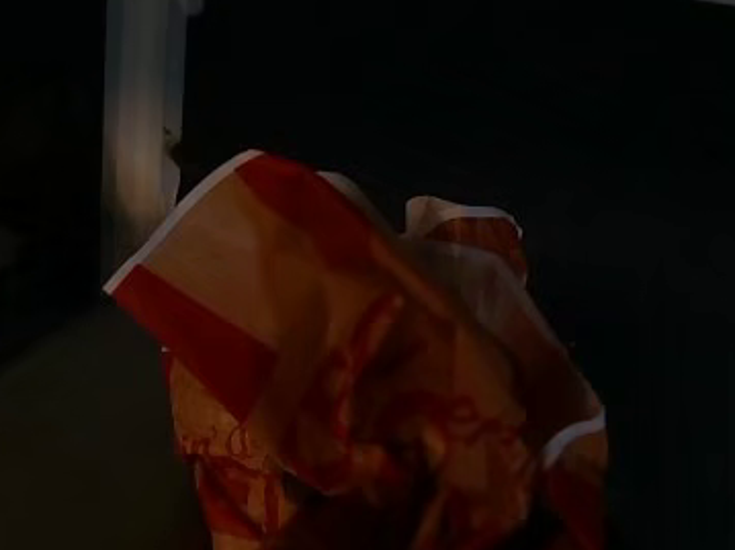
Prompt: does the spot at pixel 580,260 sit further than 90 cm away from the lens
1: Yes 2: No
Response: 2

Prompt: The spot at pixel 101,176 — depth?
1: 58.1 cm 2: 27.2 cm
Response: 1

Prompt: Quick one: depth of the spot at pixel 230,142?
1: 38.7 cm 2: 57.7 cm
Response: 2

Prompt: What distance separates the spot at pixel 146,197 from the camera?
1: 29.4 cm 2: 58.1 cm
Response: 2

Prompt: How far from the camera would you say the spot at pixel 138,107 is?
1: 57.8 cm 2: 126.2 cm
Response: 1

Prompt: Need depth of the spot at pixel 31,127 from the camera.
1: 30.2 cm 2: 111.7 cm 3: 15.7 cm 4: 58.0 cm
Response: 4

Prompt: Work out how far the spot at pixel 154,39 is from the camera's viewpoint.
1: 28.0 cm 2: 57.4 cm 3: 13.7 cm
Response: 2

